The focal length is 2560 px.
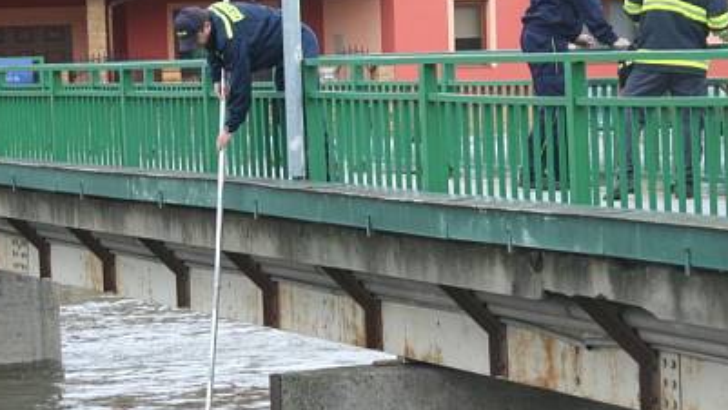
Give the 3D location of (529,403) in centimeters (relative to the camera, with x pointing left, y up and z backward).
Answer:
(-103, -124, -1600)

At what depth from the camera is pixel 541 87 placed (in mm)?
14164

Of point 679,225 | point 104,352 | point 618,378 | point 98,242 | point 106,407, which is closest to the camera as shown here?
point 679,225

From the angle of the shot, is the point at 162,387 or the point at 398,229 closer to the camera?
the point at 398,229

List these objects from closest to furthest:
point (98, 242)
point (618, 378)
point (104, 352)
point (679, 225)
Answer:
point (679, 225) → point (618, 378) → point (98, 242) → point (104, 352)

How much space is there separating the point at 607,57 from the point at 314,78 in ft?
12.1

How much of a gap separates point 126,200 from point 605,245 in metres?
7.23

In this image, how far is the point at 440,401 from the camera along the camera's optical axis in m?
15.8

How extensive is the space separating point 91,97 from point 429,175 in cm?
620

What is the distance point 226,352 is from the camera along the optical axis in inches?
1233

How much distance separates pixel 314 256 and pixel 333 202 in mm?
827

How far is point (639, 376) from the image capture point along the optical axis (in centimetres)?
1302

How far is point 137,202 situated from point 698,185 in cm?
750

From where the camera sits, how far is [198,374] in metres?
29.5

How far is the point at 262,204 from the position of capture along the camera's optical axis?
15554 millimetres

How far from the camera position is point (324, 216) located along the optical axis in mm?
14793

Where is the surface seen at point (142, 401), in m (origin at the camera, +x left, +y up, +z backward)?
(2.36, -2.10, -27.42)

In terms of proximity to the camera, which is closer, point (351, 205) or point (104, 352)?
point (351, 205)

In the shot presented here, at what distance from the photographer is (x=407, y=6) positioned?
148 feet

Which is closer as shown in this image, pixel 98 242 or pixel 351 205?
pixel 351 205

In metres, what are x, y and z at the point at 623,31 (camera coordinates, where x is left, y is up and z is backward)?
(-4.63, 3.09, -45.70)

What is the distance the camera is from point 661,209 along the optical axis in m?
12.5

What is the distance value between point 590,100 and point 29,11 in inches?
1380
